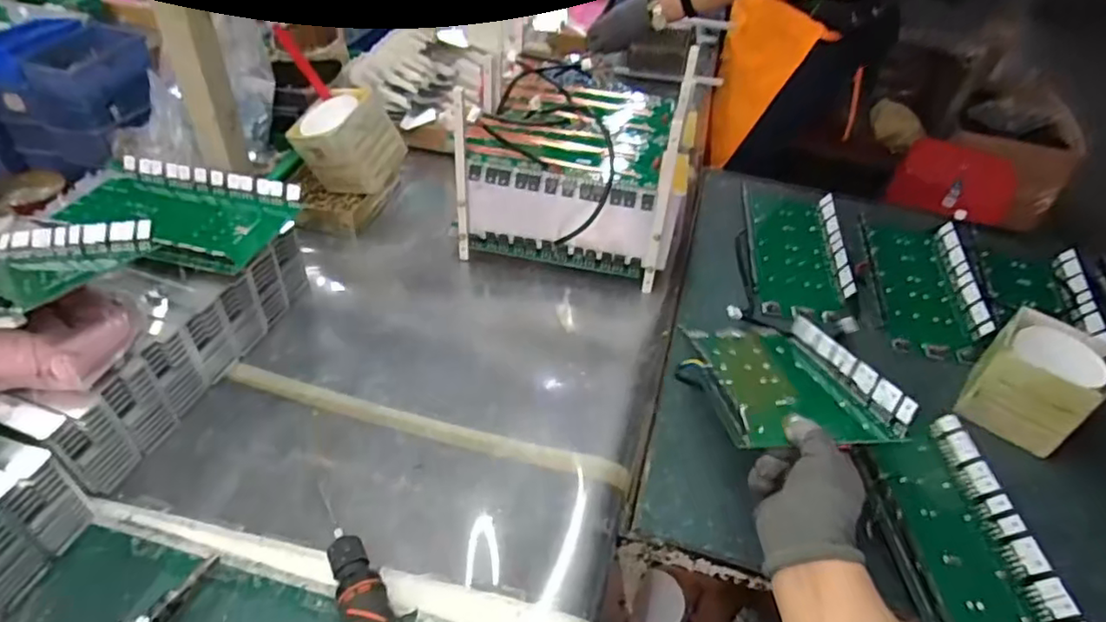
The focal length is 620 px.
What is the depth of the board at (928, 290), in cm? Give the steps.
Edge pixels: (946, 221), (946, 359)
True size ≈ 20.4 cm
Apparent size = 359 − 221 = 138 px
Distance = focal length × true size / apparent size = 620 × 20.4 / 138 = 91.7 cm
